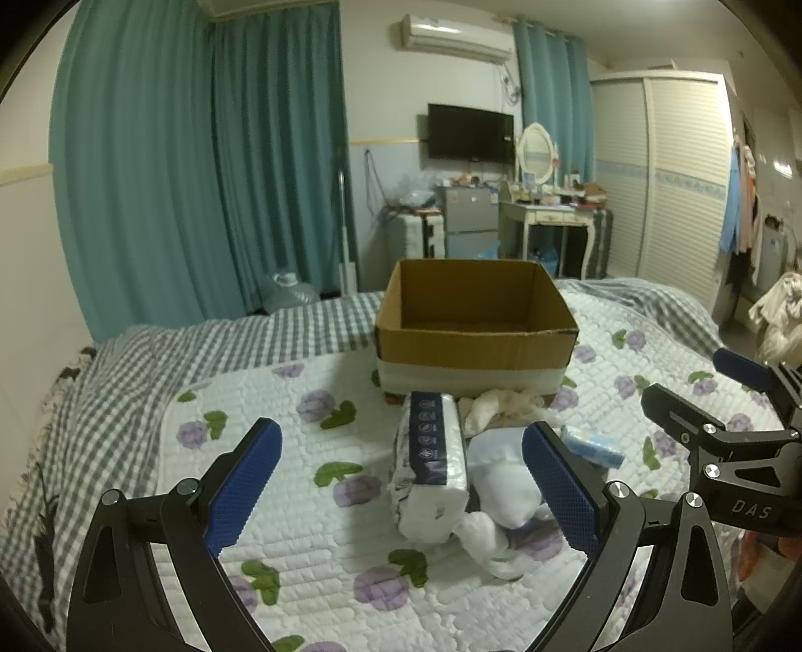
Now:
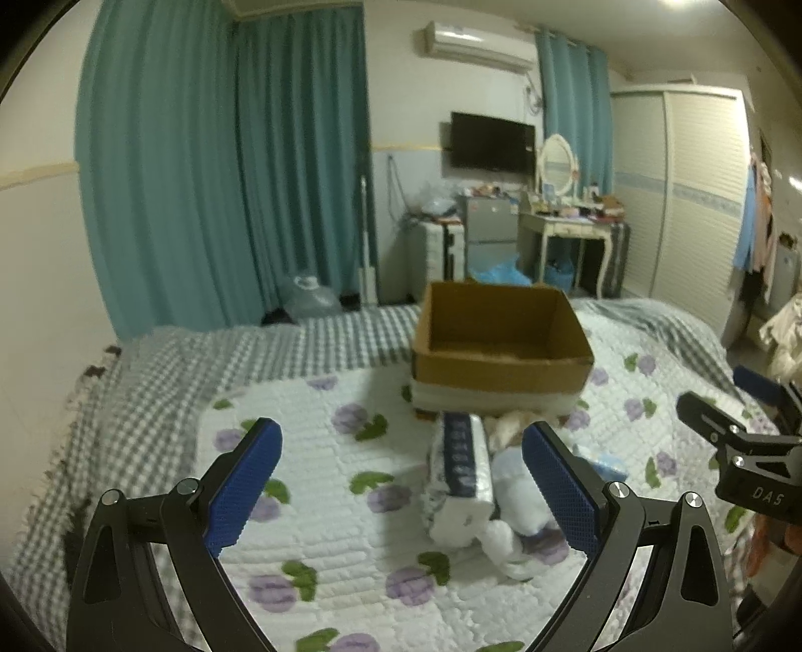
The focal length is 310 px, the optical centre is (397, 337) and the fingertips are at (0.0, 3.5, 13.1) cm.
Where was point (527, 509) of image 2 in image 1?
[511, 498]
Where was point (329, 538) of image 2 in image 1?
[290, 536]
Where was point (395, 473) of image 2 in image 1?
[364, 463]
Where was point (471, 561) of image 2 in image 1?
[451, 559]
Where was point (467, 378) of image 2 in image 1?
[438, 355]
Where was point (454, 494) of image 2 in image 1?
[420, 482]
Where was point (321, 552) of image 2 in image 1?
[282, 551]
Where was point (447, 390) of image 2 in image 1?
[417, 370]
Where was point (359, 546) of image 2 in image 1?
[323, 544]
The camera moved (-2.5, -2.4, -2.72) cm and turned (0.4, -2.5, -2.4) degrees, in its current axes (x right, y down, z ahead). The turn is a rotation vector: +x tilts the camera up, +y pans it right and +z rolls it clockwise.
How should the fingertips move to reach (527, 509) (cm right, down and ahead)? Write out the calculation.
In image 1: (511, 498)
Lens distortion: too large to triangulate
Estimated depth ≈ 22.8 cm
Right of the camera ≈ 11.7 cm
Down from the camera ≈ 15.5 cm
From the fingertips = (right, down, depth) - fingertips = (11.7, 15.5, 22.8) - (0.0, 3.5, 13.1) = (11.7, 12.0, 9.7) cm
Is that point where the fingertips would close? no
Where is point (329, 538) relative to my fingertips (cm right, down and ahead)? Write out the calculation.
In image 1: (290, 536)
Lens distortion: too large to triangulate
Estimated depth ≈ 25.2 cm
Right of the camera ≈ -6.6 cm
Down from the camera ≈ 19.8 cm
From the fingertips = (right, down, depth) - fingertips = (-6.6, 19.8, 25.2) - (0.0, 3.5, 13.1) = (-6.6, 16.3, 12.1) cm
Is that point where the fingertips would close? no
